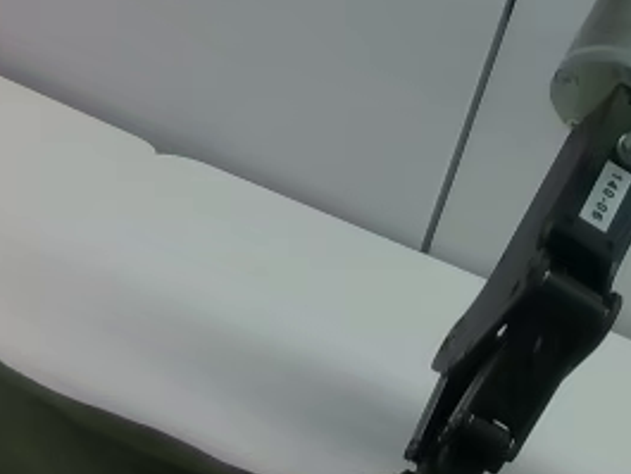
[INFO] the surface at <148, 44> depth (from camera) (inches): 37.1
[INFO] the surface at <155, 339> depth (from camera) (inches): 25.5
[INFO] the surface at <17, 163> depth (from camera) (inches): 32.5
